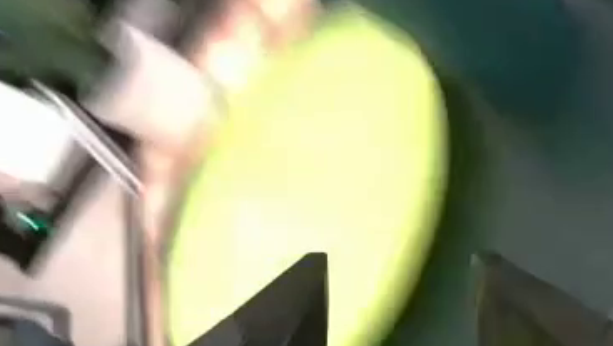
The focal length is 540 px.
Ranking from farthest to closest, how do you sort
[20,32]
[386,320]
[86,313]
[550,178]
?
[86,313] > [20,32] > [386,320] > [550,178]

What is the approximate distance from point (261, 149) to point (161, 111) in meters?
0.174

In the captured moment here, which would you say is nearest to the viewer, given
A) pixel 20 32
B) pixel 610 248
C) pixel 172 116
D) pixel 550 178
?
pixel 610 248

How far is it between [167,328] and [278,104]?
6.92 inches

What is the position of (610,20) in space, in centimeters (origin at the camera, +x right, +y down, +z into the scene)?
(13.3, -6.7, 22.7)

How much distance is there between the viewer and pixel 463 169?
25.8 centimetres

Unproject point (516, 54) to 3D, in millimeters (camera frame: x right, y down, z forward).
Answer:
(91, -51, 227)

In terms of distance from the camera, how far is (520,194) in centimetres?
22.9

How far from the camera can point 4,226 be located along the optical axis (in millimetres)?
722

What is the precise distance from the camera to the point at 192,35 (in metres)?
0.625

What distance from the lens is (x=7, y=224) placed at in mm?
727

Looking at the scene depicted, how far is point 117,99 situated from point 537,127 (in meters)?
0.401

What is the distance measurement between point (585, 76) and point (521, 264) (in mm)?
87

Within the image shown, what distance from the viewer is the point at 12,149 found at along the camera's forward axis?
11.768ft

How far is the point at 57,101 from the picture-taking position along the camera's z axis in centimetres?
60.8

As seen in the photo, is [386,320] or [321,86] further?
[321,86]

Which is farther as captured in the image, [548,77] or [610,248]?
[548,77]

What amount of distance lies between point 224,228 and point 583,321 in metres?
0.348

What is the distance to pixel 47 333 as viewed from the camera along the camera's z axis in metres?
1.602

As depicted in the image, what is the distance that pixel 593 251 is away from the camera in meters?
0.195

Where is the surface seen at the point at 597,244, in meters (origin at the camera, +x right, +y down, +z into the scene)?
(0.110, 0.027, 0.194)

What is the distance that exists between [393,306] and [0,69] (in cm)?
41.8

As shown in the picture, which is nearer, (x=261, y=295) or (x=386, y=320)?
(x=261, y=295)
